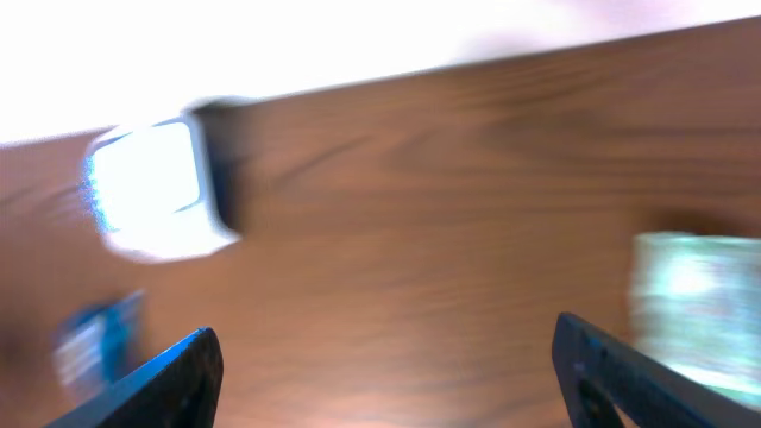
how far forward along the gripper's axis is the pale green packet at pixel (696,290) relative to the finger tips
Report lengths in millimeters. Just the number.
177

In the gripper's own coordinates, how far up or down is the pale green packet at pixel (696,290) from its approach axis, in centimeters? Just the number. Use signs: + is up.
-10.9

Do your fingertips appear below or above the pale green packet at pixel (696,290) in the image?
below

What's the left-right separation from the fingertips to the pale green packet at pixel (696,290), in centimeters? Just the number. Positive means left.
-24.9

